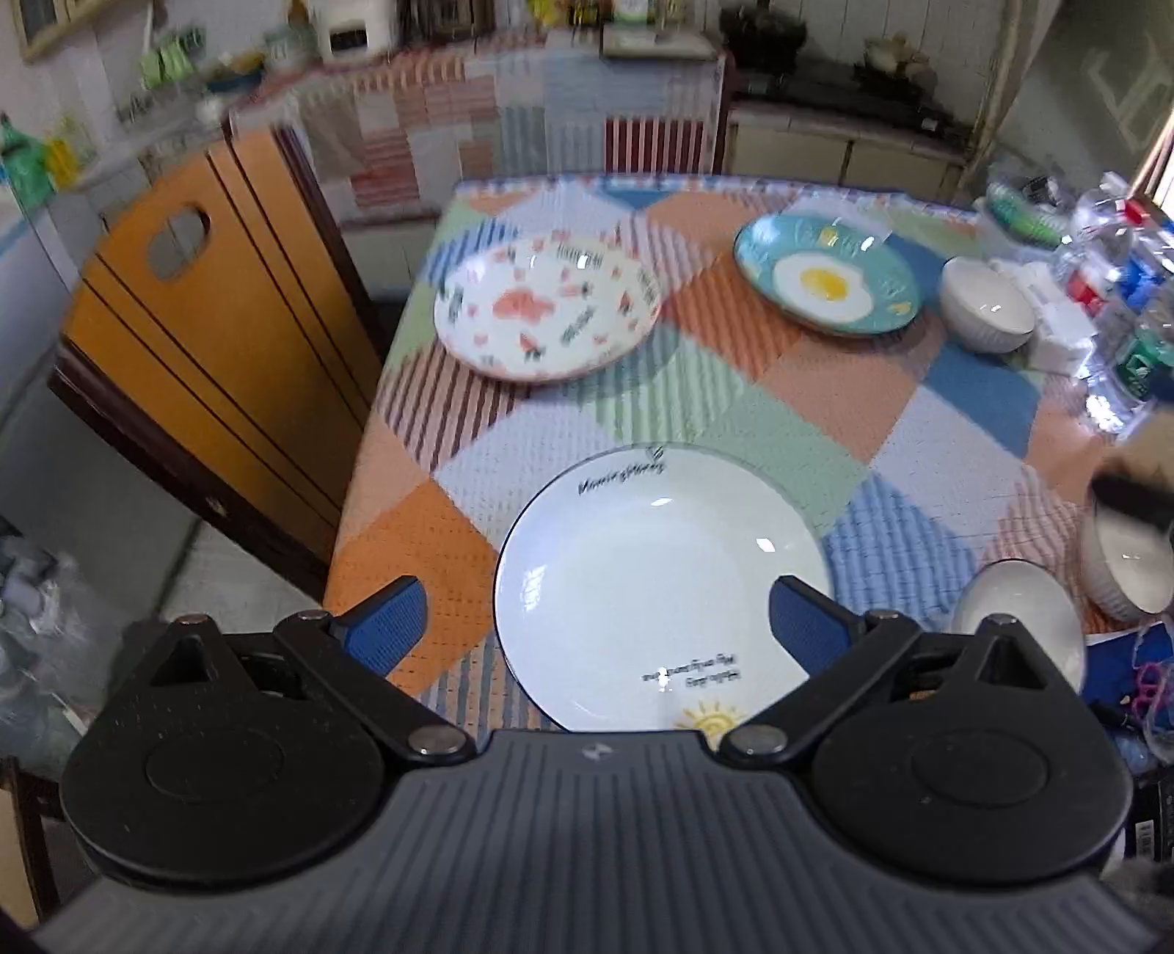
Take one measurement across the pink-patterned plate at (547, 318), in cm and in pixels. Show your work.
Real span: about 19.7 cm
Edge pixels: (436, 328), (659, 286)
Apparent span = sqrt((659 - 436)^2 + (328 - 286)^2) = 227 px
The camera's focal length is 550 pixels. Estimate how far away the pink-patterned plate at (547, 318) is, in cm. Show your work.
Distance from the camera = focal length * real span / apparent span = 550 * 19.7 / 227 = 47.7 cm
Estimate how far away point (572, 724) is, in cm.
26.6
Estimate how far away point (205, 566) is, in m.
1.152
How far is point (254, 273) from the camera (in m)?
0.489
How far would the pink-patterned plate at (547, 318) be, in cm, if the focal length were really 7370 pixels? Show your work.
Distance from the camera = focal length * real span / apparent span = 7370 * 19.7 / 227 = 639.6 cm
